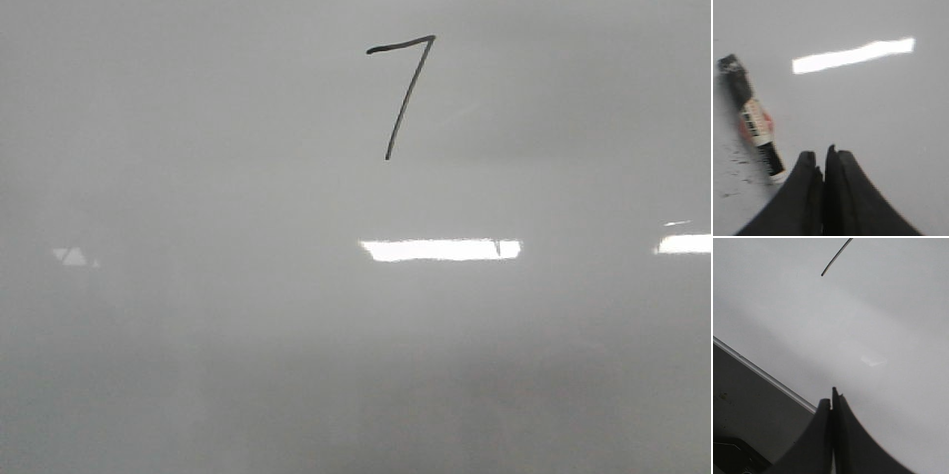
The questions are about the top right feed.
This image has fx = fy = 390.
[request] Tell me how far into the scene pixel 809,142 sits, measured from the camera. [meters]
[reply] 0.367m, roughly.
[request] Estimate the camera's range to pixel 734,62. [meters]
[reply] Its depth is about 0.323m.
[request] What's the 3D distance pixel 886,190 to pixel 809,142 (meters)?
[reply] About 0.087m apart.
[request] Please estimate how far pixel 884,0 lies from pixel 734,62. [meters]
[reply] Somewhere around 0.151m.
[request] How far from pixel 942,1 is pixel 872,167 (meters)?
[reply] Best guess: 0.172m.
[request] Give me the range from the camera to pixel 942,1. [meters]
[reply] Estimated at 0.369m.
